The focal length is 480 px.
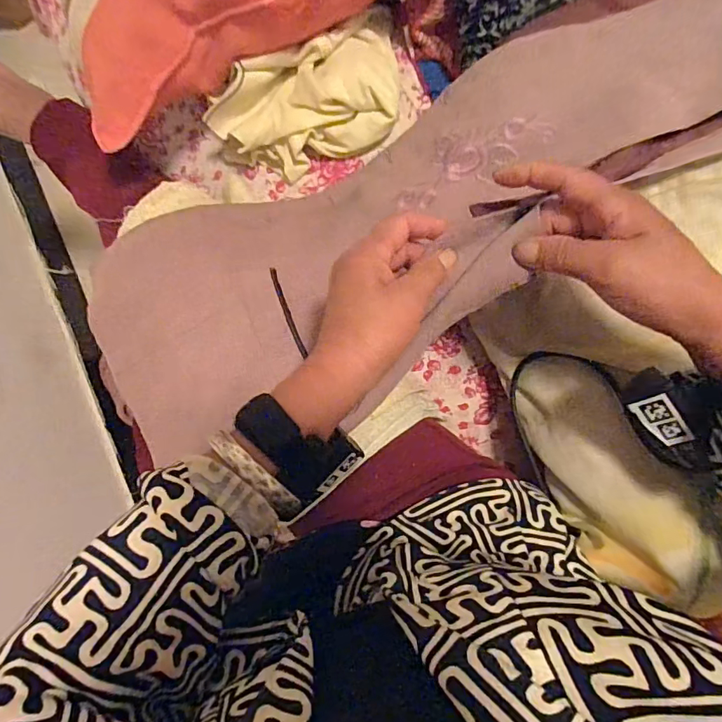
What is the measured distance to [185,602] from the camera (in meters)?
0.24

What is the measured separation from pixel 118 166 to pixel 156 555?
1.623 feet

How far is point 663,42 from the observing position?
34.9cm

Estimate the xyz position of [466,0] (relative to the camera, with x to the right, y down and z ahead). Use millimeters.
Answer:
(91, -311, 416)

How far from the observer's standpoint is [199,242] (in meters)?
0.45

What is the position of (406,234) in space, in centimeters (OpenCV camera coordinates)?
(2.9, -8.2, 31.2)

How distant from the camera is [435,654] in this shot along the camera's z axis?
198 millimetres

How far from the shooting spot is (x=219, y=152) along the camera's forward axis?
55.1 cm

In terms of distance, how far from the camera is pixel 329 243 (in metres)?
0.45

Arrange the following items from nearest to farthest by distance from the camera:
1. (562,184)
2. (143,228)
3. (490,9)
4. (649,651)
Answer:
(649,651)
(562,184)
(490,9)
(143,228)

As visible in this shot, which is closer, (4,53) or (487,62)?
(487,62)

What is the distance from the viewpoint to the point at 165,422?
1.288 ft

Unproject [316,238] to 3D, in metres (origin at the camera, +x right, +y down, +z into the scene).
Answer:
(-0.042, -0.115, 0.455)

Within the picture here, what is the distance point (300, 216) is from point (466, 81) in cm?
19.0

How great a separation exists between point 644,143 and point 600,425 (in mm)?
214

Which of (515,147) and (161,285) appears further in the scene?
(161,285)

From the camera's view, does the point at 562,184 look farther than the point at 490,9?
No

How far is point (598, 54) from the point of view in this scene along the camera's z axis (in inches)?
14.23

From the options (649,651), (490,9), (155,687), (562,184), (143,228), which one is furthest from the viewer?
(143,228)

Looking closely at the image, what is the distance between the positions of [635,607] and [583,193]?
219 millimetres

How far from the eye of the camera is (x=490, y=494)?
15.10 inches

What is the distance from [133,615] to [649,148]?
442 mm

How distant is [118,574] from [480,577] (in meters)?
0.18
